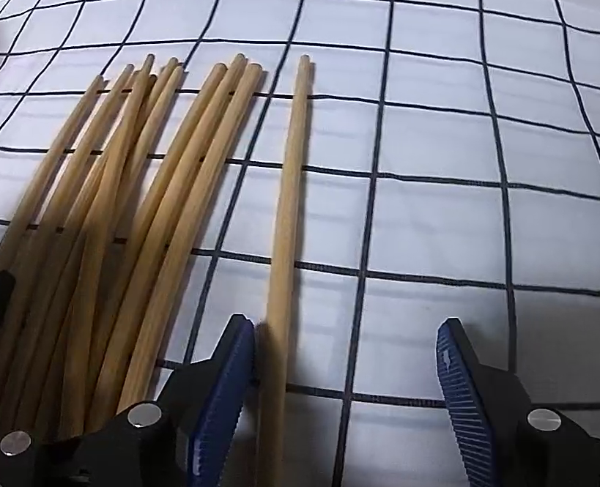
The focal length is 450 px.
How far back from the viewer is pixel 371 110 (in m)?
0.17

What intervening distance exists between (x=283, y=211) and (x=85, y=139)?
9.6cm

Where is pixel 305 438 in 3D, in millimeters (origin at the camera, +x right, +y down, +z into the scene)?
(1, 53, 115)

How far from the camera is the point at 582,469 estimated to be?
0.06m

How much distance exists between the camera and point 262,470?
0.357 ft

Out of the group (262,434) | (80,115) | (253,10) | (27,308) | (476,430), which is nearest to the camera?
(476,430)

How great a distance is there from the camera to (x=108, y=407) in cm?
11.8

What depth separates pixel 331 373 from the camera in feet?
0.41

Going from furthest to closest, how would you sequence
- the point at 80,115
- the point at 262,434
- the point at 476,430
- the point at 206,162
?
the point at 80,115 > the point at 206,162 > the point at 262,434 > the point at 476,430

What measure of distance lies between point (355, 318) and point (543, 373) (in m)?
0.06

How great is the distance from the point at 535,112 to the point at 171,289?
0.530 ft

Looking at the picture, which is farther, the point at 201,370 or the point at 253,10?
the point at 253,10

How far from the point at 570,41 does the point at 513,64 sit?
43mm

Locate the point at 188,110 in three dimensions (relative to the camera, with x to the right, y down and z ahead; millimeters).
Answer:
(-48, -56, 184)

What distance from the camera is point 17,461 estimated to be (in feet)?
0.21

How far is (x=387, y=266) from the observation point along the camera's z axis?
140 millimetres

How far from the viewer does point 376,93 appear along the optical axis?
181mm

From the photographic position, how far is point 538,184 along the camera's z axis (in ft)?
0.49

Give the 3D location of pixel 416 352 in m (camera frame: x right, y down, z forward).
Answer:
(0.033, 0.032, 0.125)

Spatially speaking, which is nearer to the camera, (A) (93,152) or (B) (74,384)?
(B) (74,384)

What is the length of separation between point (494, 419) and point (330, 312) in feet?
0.21

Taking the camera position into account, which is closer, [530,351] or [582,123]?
[530,351]

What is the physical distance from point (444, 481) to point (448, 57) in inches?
7.01
